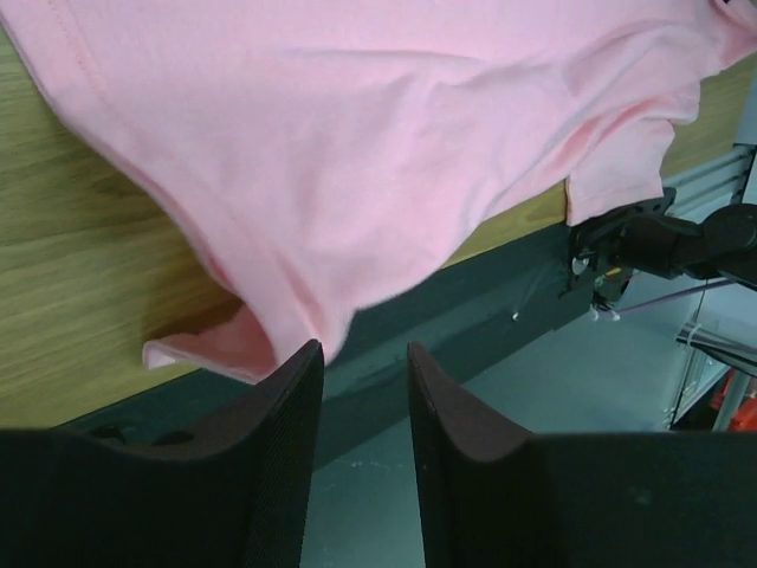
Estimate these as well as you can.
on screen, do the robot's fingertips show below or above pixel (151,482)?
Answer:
above
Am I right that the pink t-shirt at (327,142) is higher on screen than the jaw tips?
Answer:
yes
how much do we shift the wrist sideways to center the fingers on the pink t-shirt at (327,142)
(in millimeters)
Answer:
25 mm left
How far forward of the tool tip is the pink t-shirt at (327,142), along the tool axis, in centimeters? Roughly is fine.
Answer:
~15 cm
